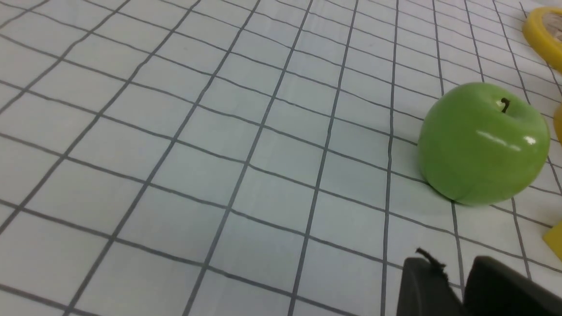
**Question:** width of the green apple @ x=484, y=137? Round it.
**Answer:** I'd estimate 7 cm.

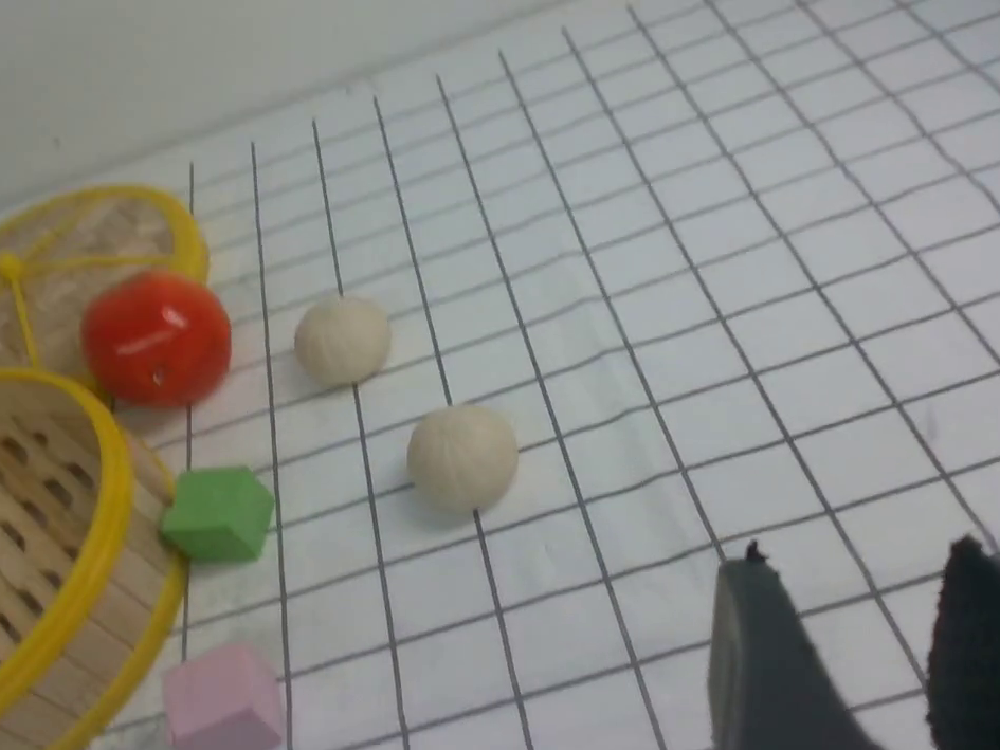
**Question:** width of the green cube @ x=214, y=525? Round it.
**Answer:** I'd estimate 5 cm.

